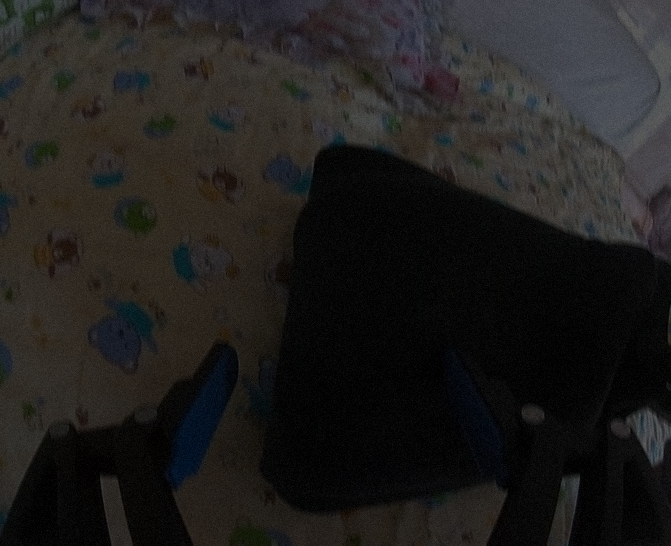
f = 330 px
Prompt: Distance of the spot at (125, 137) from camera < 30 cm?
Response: Yes

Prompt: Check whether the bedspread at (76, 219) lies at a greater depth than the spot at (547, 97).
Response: No

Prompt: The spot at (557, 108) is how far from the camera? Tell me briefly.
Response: Around 49.4 cm.

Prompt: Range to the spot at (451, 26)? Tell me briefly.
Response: 41.8 cm or so.

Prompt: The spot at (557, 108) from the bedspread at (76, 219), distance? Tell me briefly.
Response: Roughly 74.6 cm in a straight line.

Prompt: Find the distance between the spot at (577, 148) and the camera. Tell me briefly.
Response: Around 50.3 cm.

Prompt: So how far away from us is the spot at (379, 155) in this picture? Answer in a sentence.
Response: The camera is 16.1 cm from the spot at (379, 155).

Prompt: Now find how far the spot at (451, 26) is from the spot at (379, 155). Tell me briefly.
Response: Somewhere around 46.8 cm.

